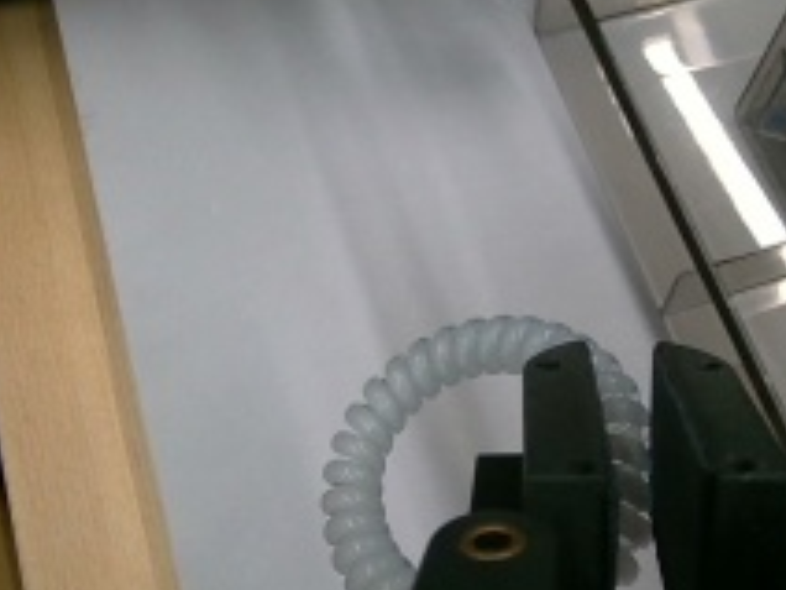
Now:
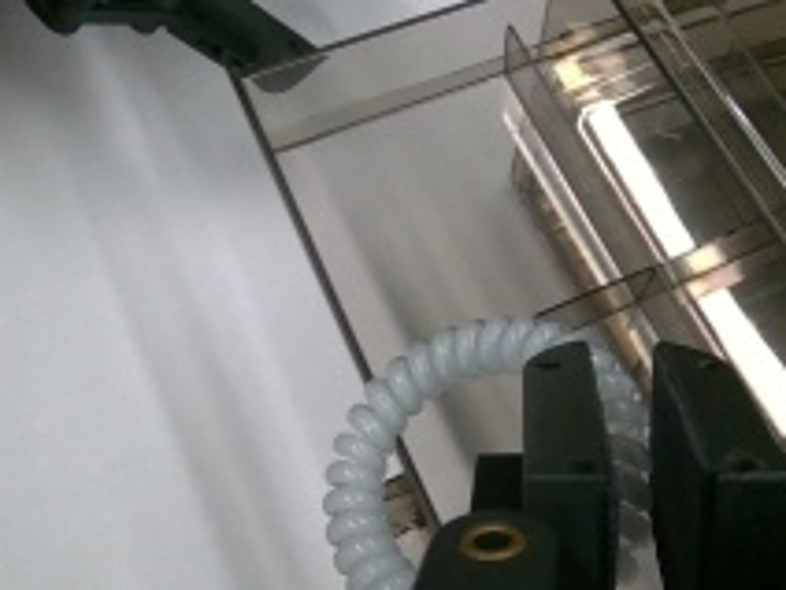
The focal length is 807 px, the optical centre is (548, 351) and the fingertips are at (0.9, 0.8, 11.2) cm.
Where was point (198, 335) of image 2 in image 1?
[407, 239]
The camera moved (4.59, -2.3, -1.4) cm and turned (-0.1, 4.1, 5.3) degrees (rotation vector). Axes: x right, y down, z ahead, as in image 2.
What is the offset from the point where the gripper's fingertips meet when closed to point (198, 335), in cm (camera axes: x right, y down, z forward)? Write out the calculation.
Same point in image 1: (407, 239)
Lens distortion: small
Without the rotation = (407, 239) rotated by (0.1, -4.1, -5.3) degrees = (337, 252)
Disparity in x = 337 - 198 = 139 px
Pixels from centre = 337 - 548 = -211 px
Depth = (focal length × move right - pixels from centre × move ahead) / disparity = (807 × 4.59 - (-211) × (-1.4)) / 139 = (3704.13 - 295.4) / 139 = 3408.73 / 139 = 24.5 cm
Right of the camera = (x - centre x) × depth / focal length = (198 - 548) × 24.5 / 807 = -10.6 cm
Down from the camera = (y - centre y) × depth / focal length = (335 - 351) × 24.5 / 807 = -0.5 cm
Offset = (right, down, depth) - fingertips = (-10.6, -0.5, 24.5) - (0.9, 0.8, 11.2) = (-11.5, -1.3, 13.3) cm
Between the fingers? no
